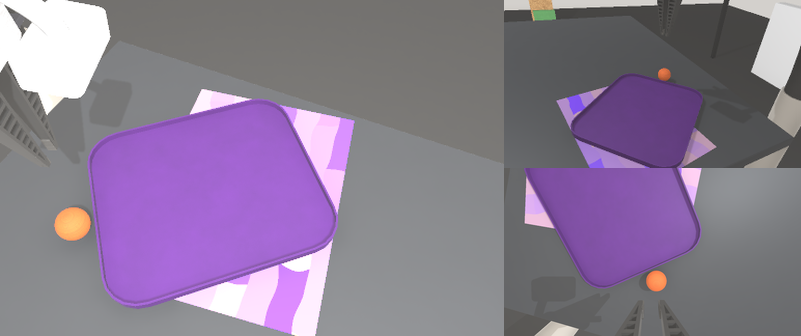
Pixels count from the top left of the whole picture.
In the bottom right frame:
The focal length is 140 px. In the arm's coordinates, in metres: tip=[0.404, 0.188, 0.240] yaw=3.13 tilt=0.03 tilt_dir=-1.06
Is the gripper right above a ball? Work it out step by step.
Ball: at (656, 280)
Where the gripper would land: (651, 265)
Gap right in the picture ≈ 0.008 m
Gap up in the picture ≈ -0.020 m
Picture right, in the arm's axes = (cos(yaw), sin(yaw)) = (cos(3.13), sin(3.13)) = (-1.000, 0.012)
Picture up, in the arm's axes = (-sin(yaw), cos(yaw)) = (-0.012, -1.000)
Move = gap right × picture right + gap up × picture up = 0.008 × (-1.000, 0.012) + (-0.020) × (-0.012, -1.000) = (-0.008, 0.020) m
Target = tip + move = (0.404, 0.188) + (-0.008, 0.020) = (0.396, 0.208) m
Length of the move = √((-0.008)² + 0.020²) = 0.022 m
Lined up (within 0.02 m)? 0.022 ≥ 0.02, so no
